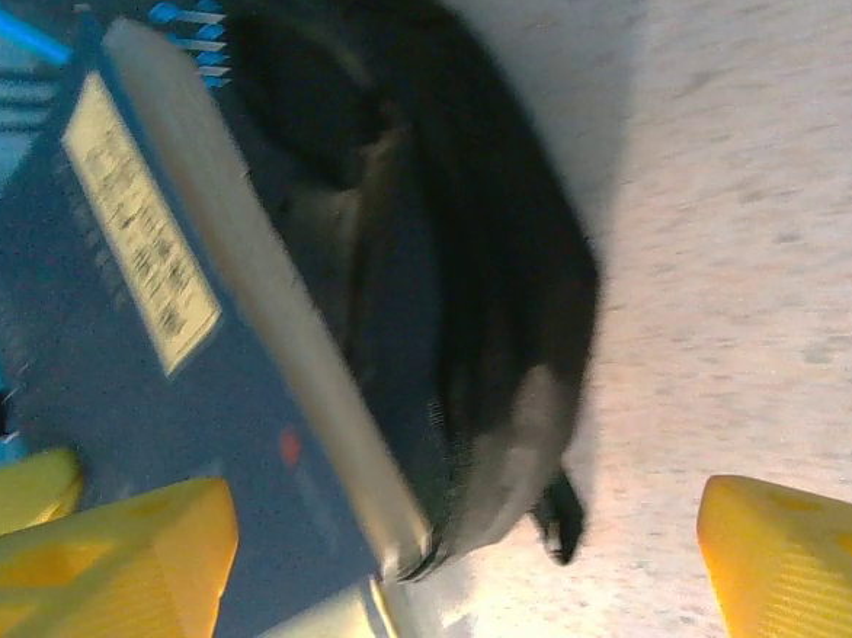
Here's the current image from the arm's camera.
- What advance is still needed to bring the fingertips level with the bag at (x=470, y=275)?
A) 8.1 cm
B) 12.9 cm
- B)
- Please check if the fingers are aligned to the book at (x=135, y=333) within 5 cm.
A) Yes
B) No
- B)
- By how much should the gripper move forward to bring its tips level with the book at (x=135, y=333)?
A) 16.6 cm
B) 1.9 cm
C) 8.0 cm
D) 3.9 cm
- C)
